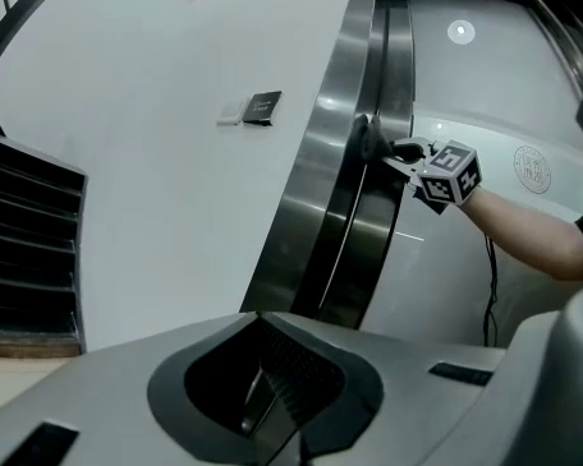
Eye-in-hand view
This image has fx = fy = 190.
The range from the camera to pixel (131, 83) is 39.9 in.
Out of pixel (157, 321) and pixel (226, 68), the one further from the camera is pixel (226, 68).
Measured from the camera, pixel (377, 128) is 13.7 in away.
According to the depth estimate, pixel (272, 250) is 11.4 in from the camera.
